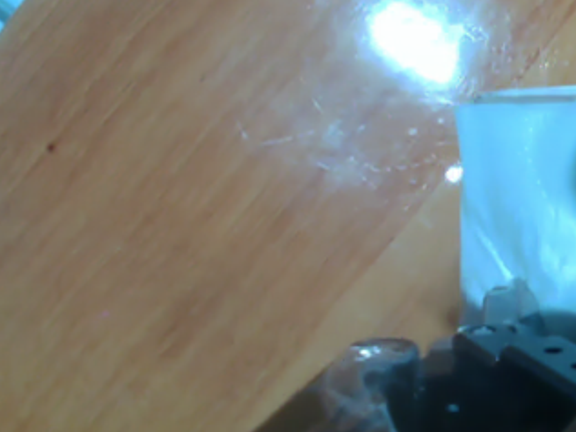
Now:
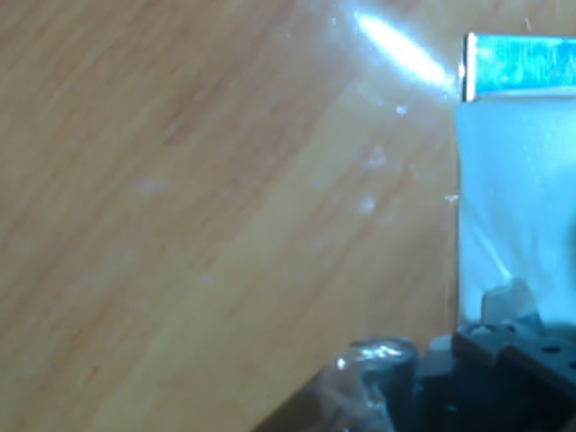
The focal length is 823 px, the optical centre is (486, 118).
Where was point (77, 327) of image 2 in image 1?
out of view
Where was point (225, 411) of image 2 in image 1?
out of view
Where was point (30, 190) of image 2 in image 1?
[33, 397]
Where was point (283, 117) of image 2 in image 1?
[277, 331]
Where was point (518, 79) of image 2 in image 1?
hidden
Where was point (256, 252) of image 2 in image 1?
out of view
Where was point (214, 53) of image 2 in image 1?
[210, 268]
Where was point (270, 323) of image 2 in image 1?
out of view
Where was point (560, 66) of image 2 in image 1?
hidden
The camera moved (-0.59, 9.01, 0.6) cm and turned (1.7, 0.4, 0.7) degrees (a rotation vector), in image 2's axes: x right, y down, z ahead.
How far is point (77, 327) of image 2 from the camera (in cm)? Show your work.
Match in image 1: out of view, so can't triangulate
Estimated depth ≈ 30.1 cm
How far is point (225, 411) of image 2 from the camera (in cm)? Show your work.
Match in image 1: out of view, so can't triangulate
Estimated depth ≈ 29.9 cm
